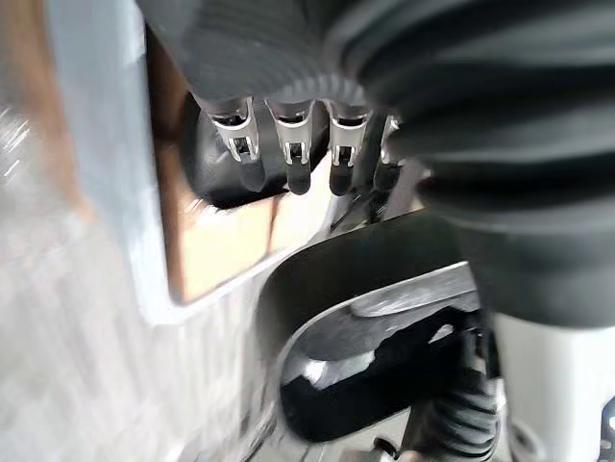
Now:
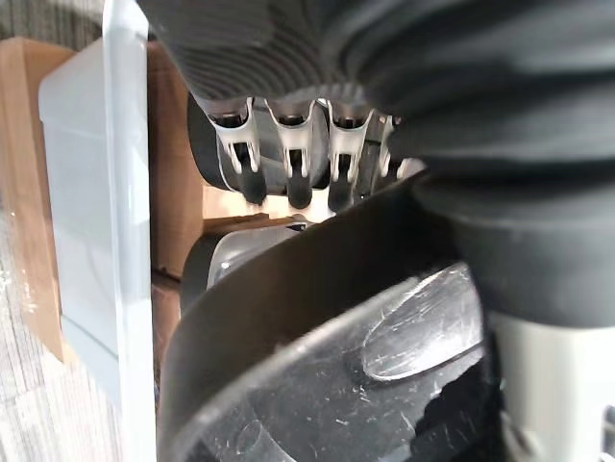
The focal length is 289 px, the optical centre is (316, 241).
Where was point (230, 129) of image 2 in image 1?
on the gripper
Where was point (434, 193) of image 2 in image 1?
on the gripper
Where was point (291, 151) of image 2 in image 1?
on the gripper
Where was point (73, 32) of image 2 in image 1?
out of view
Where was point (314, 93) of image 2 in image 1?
on the gripper
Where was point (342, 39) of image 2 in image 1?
on the gripper
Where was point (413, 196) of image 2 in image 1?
on the gripper
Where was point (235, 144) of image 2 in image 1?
on the gripper
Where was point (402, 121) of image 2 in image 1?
on the gripper
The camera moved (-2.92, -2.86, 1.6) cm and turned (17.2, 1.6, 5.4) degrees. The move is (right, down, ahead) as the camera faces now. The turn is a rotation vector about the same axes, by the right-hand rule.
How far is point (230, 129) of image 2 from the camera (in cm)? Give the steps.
Same point in image 1: it moves with the camera, so can't triangulate
Estimated depth ≈ 12.5 cm
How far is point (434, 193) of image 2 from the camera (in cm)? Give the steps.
Same point in image 1: it moves with the camera, so can't triangulate
Estimated depth ≈ 6.2 cm
